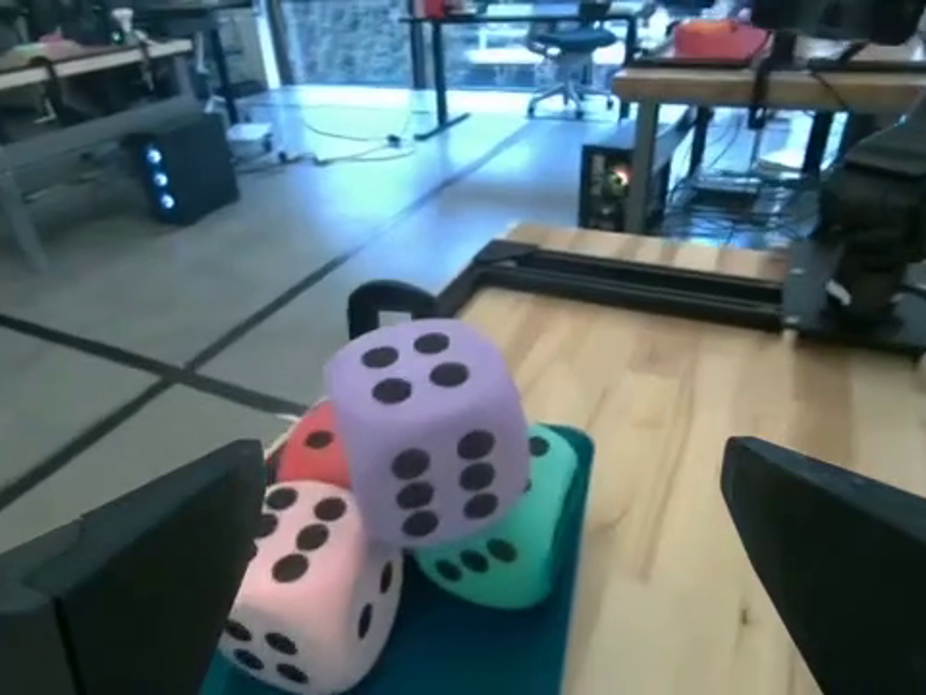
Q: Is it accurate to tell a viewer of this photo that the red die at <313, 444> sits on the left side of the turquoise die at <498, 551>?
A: yes
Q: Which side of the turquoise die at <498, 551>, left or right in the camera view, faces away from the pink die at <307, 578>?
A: right
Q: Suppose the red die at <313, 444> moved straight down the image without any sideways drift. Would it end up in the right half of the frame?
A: no
